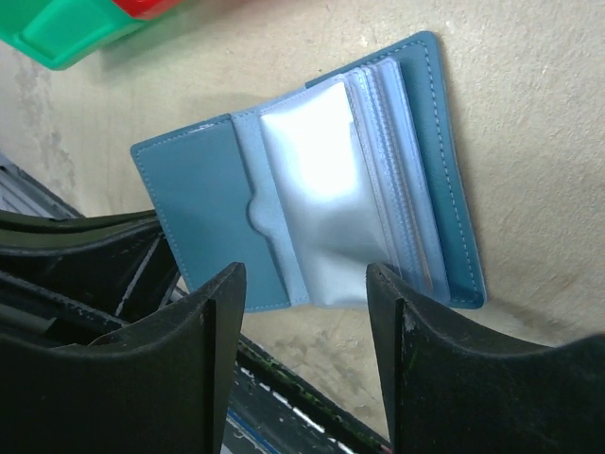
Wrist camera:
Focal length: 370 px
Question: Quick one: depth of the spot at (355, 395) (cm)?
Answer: about 21.1 cm

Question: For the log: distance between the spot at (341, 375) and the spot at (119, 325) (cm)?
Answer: about 12.4 cm

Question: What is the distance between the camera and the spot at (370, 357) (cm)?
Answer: about 19.4 cm

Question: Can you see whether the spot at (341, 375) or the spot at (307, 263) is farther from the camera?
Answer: the spot at (341, 375)

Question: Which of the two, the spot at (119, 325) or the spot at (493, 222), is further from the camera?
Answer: the spot at (119, 325)

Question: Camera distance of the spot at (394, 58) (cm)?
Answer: about 12.8 cm

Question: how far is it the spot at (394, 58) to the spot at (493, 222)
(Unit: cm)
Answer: about 6.8 cm

